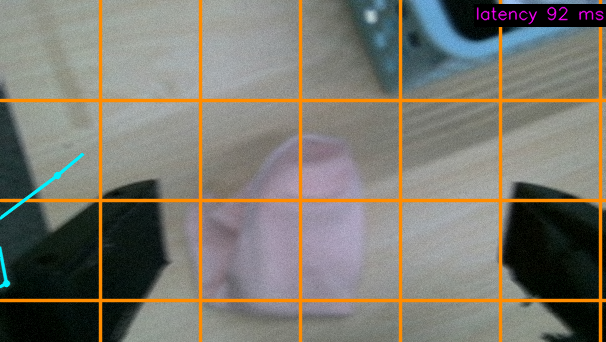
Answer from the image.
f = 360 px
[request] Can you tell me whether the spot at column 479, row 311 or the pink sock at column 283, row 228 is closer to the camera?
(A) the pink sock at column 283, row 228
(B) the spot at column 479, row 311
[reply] (A)
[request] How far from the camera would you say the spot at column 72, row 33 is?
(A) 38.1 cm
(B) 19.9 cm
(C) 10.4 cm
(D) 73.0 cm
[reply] (B)
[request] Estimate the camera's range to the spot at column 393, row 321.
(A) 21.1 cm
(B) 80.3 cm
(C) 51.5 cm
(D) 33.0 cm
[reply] (A)
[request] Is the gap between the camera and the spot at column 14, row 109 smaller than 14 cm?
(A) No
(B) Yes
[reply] (A)
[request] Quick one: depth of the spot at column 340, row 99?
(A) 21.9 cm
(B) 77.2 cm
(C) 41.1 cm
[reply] (A)
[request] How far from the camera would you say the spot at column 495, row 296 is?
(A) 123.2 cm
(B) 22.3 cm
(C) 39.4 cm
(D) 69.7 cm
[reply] (B)
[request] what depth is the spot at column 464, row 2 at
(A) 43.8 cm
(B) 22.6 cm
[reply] (B)
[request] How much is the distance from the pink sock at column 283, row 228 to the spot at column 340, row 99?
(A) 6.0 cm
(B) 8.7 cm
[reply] (B)
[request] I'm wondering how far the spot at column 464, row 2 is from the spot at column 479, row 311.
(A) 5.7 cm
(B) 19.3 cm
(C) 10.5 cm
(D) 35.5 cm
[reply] (B)
